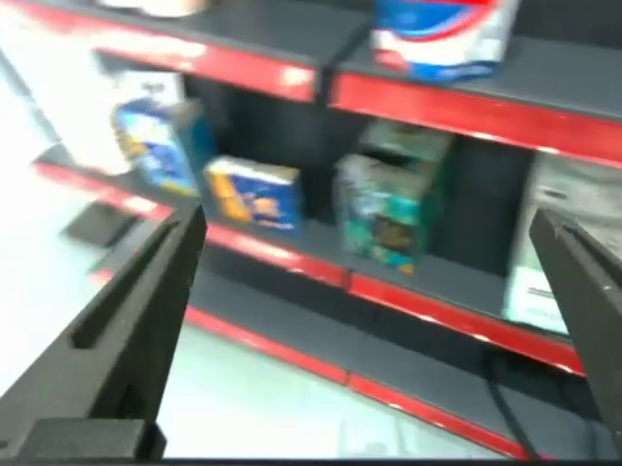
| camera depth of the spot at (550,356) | 0.647 m |
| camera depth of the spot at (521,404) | 0.919 m |
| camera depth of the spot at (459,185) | 0.858 m |
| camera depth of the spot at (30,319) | 1.274 m |
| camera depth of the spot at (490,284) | 0.720 m |
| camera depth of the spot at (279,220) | 0.796 m |
